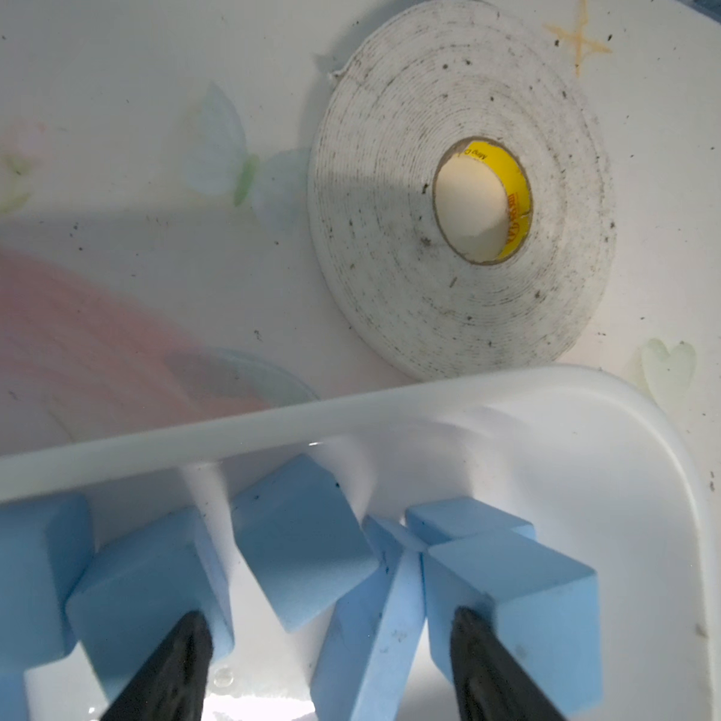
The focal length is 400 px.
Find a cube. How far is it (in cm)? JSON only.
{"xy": [302, 544], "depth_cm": 10.5}
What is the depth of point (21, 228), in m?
0.110
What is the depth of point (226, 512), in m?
0.127
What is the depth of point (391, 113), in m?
0.136
